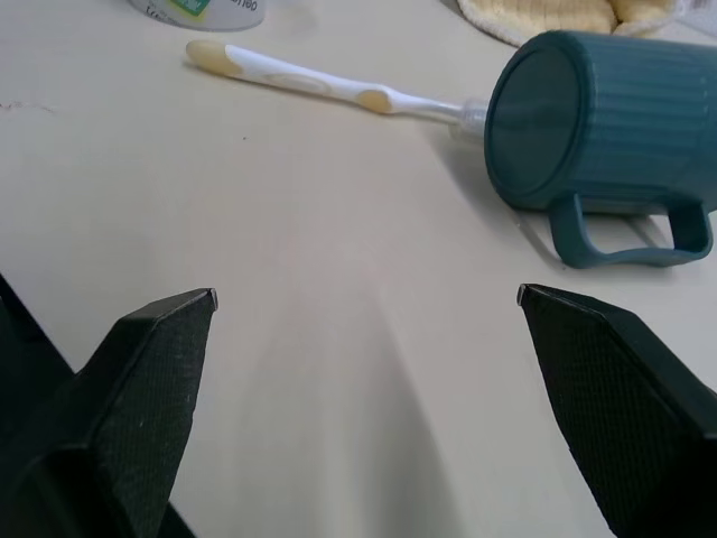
Can you tell how far the spot at pixel 458,396 is from the camera? Round it. Don't use digits.
fourteen centimetres
whats closer to the camera the toothbrush seen at 325,85 or the mug seen at 610,128
the mug
Which is farther out, the spot at pixel 587,131 or the spot at pixel 623,364?
the spot at pixel 587,131
Which one is deeper in the image, the spot at pixel 141,462 or the spot at pixel 373,442?
the spot at pixel 373,442
